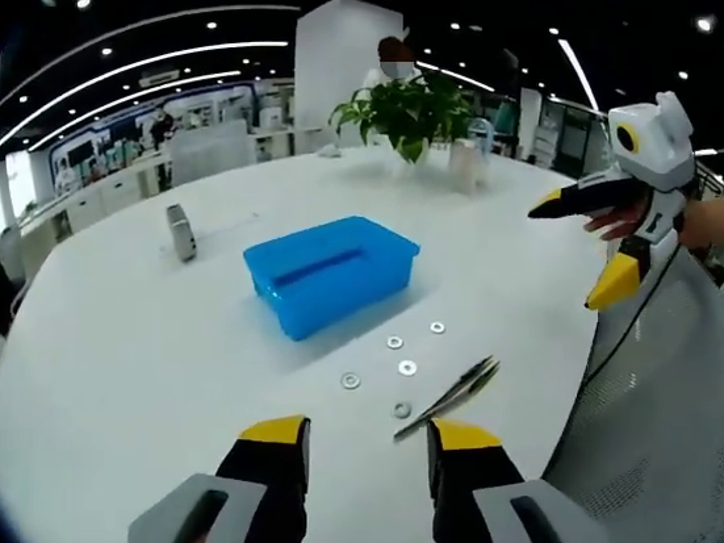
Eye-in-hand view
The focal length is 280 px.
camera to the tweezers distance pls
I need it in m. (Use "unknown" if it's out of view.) Maybe 0.202 m.
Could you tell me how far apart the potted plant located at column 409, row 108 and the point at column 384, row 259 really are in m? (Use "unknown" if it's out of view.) Somewhere around 0.450 m.
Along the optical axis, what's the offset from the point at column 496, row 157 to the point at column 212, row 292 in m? Depth difference is -1.065 m.
